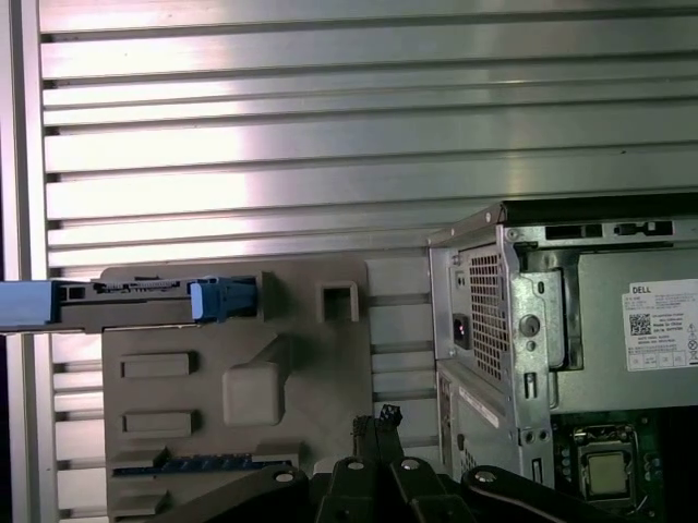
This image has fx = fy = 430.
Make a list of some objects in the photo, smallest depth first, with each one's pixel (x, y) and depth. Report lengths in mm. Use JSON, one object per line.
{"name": "silver desktop computer case", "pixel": [565, 329], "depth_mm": 193}
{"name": "blue and black bracket", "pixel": [97, 306], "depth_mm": 204}

